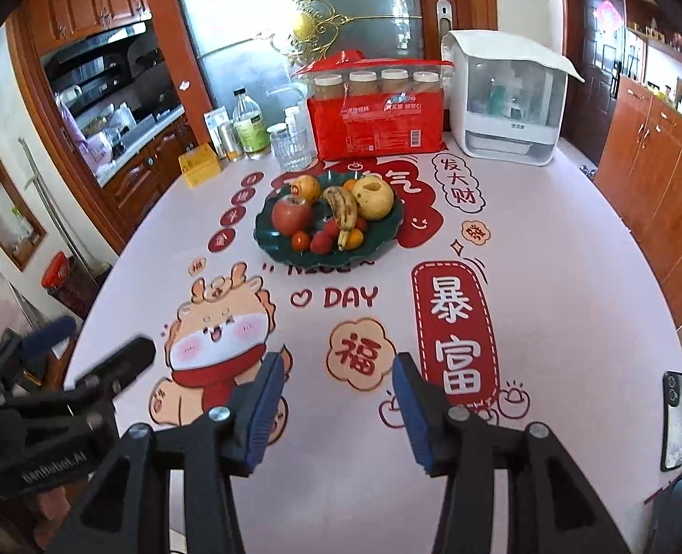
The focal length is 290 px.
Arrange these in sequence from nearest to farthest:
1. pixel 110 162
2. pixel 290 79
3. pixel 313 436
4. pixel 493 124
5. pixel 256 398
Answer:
pixel 256 398, pixel 313 436, pixel 493 124, pixel 290 79, pixel 110 162

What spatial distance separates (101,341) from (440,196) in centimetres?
68.5

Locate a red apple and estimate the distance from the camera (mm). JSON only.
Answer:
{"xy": [291, 216], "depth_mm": 409}

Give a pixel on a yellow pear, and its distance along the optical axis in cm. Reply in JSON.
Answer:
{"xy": [372, 196], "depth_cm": 40.7}

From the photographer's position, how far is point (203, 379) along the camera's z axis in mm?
316

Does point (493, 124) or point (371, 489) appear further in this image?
point (493, 124)

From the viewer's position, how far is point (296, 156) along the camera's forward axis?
22.91 inches

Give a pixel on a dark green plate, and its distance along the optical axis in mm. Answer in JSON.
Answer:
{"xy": [383, 235], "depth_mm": 406}

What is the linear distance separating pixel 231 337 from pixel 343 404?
0.566 ft

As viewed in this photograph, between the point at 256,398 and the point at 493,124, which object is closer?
the point at 256,398

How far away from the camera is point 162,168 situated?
1.433 m

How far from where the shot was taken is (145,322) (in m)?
0.387

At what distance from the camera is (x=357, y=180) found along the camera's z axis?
0.465 meters

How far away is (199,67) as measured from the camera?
1.812ft

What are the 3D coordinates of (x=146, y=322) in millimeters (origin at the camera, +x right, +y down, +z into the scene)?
(-323, 74, 387)

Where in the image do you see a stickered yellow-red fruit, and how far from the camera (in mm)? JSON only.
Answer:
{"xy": [305, 187], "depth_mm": 457}

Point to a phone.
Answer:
(674, 421)

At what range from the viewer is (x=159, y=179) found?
56.20 inches

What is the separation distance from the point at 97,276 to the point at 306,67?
60.71 inches

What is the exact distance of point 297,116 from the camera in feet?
1.960

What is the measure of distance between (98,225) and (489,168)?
5.117ft

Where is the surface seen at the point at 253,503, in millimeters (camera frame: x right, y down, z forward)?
(-91, 237, 217)

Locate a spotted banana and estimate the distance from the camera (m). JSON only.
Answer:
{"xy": [342, 210], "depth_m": 0.378}
